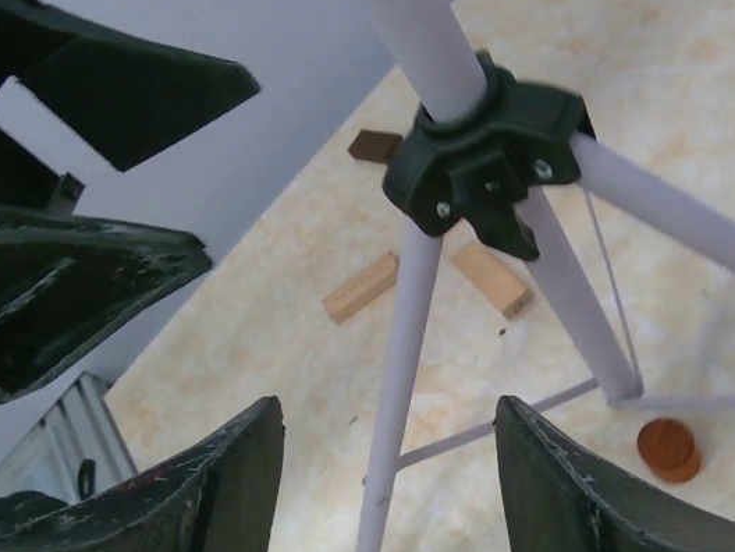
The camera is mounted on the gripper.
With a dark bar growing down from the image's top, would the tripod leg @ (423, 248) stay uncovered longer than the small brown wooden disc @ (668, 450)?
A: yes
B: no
B

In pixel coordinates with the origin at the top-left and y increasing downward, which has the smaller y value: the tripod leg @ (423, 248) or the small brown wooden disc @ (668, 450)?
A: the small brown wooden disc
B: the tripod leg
B

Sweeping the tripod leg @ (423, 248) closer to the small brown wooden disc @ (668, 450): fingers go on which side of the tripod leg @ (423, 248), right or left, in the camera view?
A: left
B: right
A

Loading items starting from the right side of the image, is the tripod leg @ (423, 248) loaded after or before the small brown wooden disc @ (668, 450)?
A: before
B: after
B

